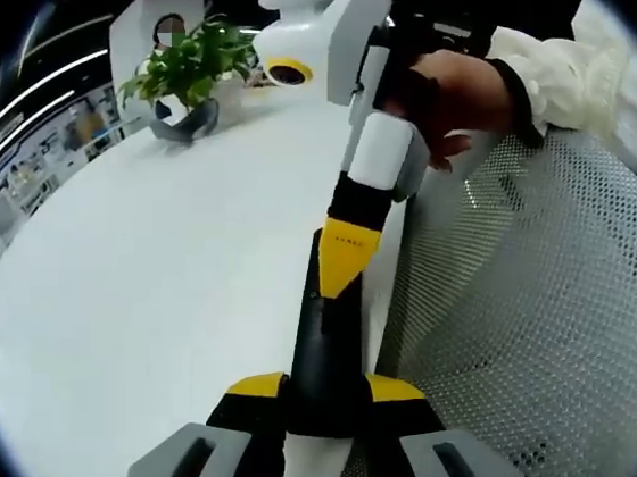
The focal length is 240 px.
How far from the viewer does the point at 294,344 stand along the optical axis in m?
0.137

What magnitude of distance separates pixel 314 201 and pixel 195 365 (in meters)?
0.190

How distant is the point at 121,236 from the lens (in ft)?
0.735

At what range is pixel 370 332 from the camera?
5.48 inches

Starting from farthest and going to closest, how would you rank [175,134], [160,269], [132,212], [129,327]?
[175,134], [132,212], [160,269], [129,327]

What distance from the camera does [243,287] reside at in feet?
0.558

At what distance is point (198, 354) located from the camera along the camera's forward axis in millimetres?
129

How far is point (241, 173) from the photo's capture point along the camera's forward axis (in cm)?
31.2

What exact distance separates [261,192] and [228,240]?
3.24 inches

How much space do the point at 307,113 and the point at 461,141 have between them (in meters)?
0.535

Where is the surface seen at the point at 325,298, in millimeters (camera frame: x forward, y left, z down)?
(129, -4, 33)

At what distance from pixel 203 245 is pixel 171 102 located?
1.737 feet

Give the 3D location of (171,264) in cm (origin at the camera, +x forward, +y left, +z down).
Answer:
(18.9, 13.5, 2.1)

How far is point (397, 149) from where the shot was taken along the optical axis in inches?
3.31

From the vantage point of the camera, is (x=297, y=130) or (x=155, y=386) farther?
(x=297, y=130)

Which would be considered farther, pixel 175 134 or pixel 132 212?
pixel 175 134

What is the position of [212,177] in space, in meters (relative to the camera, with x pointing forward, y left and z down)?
(0.309, 0.150, -0.087)

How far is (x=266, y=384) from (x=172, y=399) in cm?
8.1

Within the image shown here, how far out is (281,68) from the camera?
0.116 metres

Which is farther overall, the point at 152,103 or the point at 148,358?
the point at 152,103

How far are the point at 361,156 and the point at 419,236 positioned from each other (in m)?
0.135

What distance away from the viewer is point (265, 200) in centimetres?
25.6

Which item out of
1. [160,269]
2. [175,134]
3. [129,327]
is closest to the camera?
[129,327]
